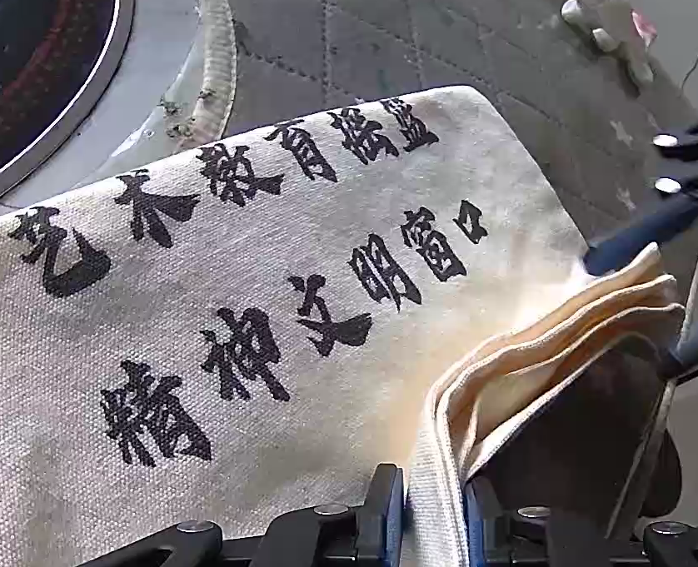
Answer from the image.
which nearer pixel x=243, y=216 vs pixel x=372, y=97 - Pixel x=243, y=216.
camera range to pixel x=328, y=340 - 16.5 cm.
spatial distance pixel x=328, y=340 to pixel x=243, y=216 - 4.1 cm.
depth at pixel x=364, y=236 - 18.9 cm.
